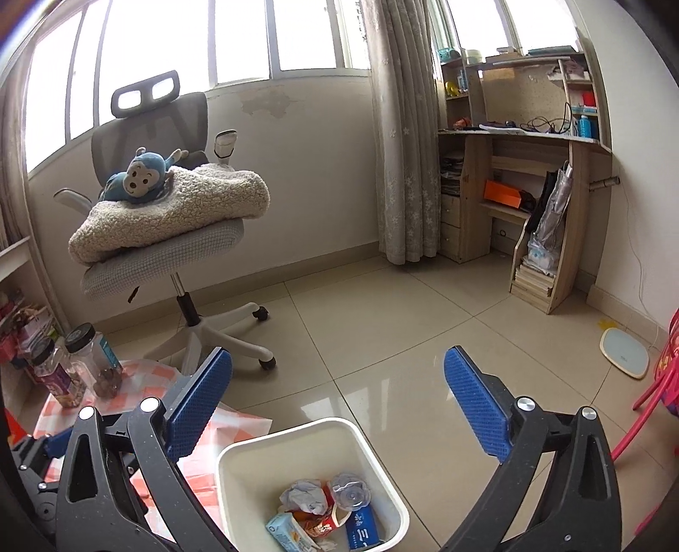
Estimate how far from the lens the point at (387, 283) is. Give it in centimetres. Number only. 126.1
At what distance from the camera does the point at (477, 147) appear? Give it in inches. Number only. 43.4
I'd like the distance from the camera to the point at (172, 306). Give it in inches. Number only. 47.6
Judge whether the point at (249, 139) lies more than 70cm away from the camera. Yes
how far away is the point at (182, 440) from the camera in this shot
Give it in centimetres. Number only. 6.0
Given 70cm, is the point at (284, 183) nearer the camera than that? No
